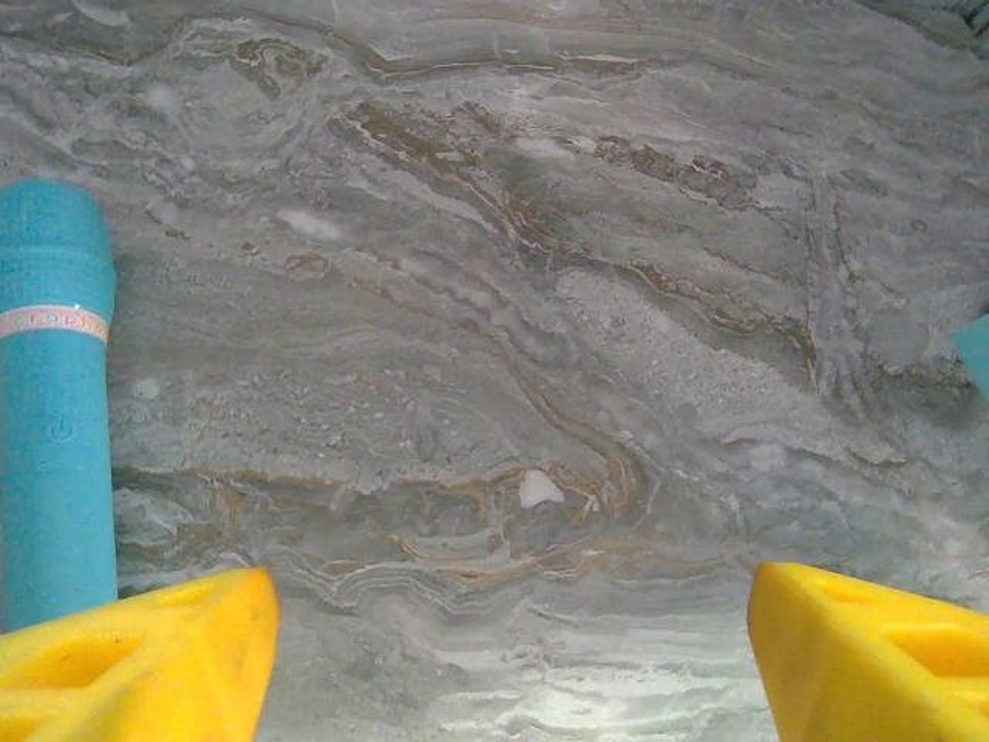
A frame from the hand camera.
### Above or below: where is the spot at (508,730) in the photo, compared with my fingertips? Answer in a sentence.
The spot at (508,730) appears below the fingertips in the photo.

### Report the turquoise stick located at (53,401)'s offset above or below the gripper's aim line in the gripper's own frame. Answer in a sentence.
The up/down offset of the turquoise stick located at (53,401) from the tool axis, in the end effector's frame, is 1.2 inches down.

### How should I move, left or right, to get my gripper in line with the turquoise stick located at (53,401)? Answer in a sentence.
To bring the tool in line with the turquoise stick located at (53,401), nudge it left.

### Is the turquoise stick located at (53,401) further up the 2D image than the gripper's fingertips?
Yes.

